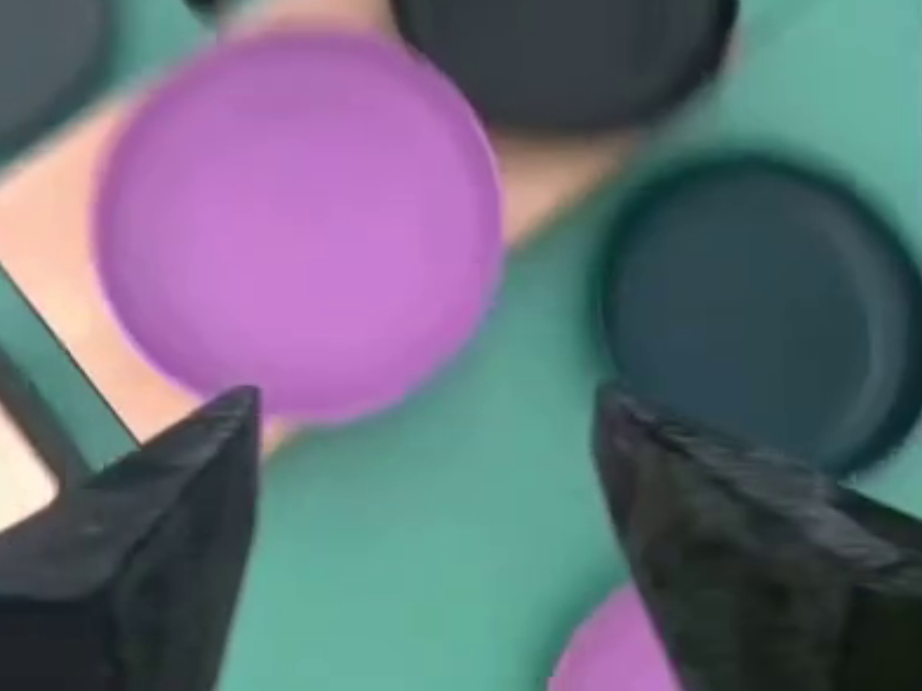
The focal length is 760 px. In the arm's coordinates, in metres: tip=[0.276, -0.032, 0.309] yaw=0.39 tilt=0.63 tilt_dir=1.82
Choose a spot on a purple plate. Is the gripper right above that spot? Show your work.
Purple plate: pixel (297, 224)
Going straight down, the gripper lands at: (340, 472)
Gap right in the image ≈ -0.025 m
Gap up in the image ≈ 0.121 m
Image right, in the arm's axes = (cos(yaw), sin(yaw)) = (cos(0.39), sin(0.39)) = (0.925, 0.380)
Image up, in the arm's axes = (-sin(yaw), cos(yaw)) = (-0.380, 0.925)
Move = gap right × image right + gap up × image up = -0.025 × (0.925, 0.380) + 0.121 × (-0.380, 0.925) = (-0.069, 0.102) m
Target = tip + move = (0.276, -0.032) + (-0.069, 0.102) = (0.207, 0.070) m
Length of the move = √((-0.069)² + 0.102²) = 0.123 m
Lined up (within 0.02 m)? 0.123 ≥ 0.02, so no
